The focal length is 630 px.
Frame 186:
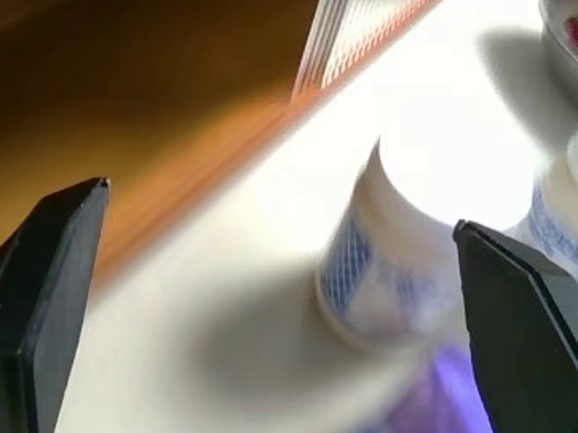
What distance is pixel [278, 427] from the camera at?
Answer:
Close to 0.227 m.
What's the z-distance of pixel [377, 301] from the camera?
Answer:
0.234 m from the camera.
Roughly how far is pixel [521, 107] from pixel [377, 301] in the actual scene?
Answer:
About 0.204 m, straight-line.
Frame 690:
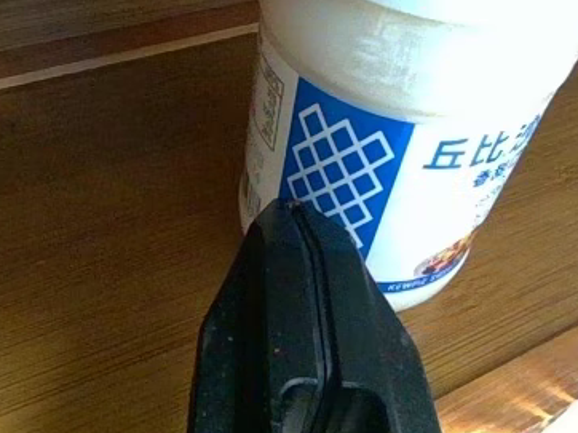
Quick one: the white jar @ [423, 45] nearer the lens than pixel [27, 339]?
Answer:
yes
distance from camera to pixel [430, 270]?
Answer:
The depth is 0.150 m.
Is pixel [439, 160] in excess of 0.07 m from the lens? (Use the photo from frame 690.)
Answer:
yes
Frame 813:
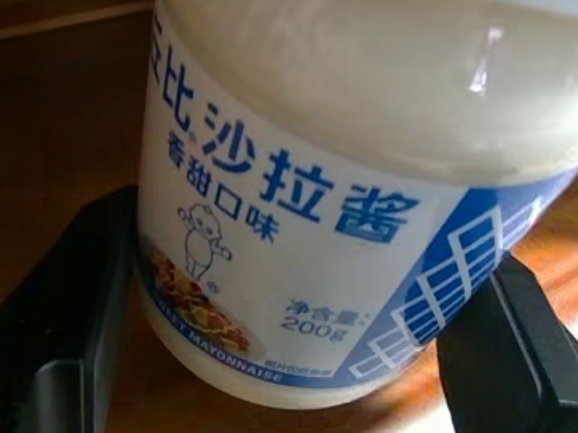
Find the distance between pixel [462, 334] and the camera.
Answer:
I'd estimate 0.093 m.
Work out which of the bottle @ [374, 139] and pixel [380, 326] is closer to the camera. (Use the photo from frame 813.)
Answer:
The bottle @ [374, 139], it seems.
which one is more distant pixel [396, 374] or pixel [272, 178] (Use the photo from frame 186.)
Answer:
It would be pixel [272, 178].
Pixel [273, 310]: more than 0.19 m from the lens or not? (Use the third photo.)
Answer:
no
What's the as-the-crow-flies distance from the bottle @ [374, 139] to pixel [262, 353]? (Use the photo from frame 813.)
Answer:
Close to 0.040 m.
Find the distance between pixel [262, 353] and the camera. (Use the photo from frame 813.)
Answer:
0.087 m.
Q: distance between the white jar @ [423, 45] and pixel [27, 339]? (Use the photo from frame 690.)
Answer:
Approximately 0.115 m.
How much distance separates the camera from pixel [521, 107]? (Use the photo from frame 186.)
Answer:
About 0.380 m.
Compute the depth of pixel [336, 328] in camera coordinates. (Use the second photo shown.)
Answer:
The camera is 0.077 m from pixel [336, 328].
